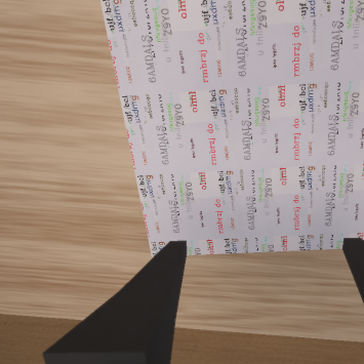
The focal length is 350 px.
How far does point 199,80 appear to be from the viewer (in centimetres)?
19.2

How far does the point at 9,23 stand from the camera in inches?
7.74

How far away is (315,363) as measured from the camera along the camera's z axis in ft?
4.956

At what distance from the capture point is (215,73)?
0.620 feet

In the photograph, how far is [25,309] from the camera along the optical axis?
29.4cm

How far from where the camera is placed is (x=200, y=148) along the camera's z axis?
0.211 metres

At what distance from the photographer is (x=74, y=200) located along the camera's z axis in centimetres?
24.2

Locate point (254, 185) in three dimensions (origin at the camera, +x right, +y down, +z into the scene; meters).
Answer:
(0.046, 0.002, 0.216)

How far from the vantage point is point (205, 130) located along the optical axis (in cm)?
20.5

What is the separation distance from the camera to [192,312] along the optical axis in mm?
272
